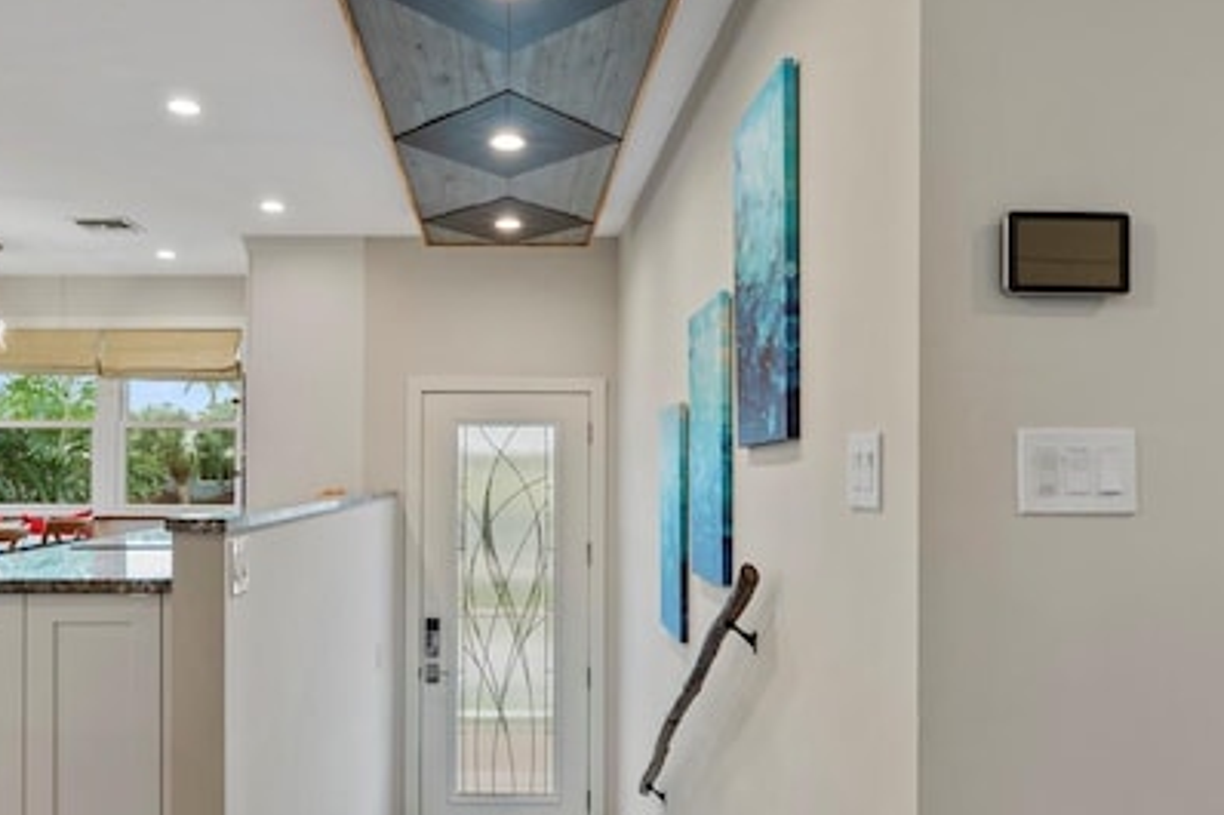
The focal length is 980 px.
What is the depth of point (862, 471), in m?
1.65
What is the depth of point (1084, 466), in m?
1.42
